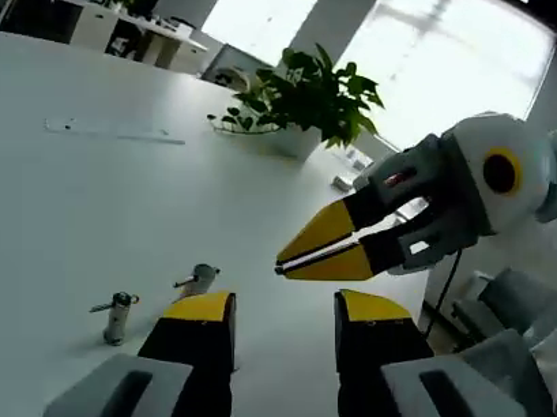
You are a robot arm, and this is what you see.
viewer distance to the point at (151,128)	53.5 cm
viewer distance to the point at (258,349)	27.2 cm
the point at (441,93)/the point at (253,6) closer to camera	The point at (441,93)
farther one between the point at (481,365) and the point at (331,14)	The point at (331,14)
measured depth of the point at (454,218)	16.7 cm
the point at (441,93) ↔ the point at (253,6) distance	258.7 cm
